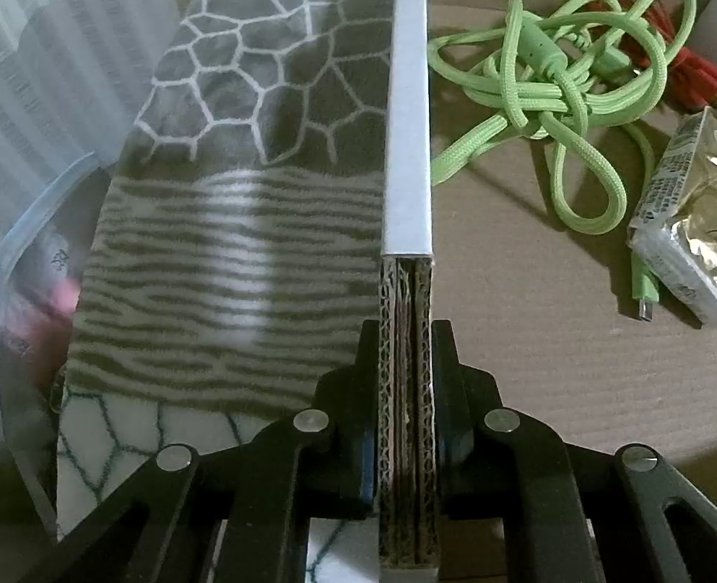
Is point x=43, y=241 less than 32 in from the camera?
Yes
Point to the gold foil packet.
x=709, y=234
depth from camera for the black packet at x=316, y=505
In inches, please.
Black packet not found
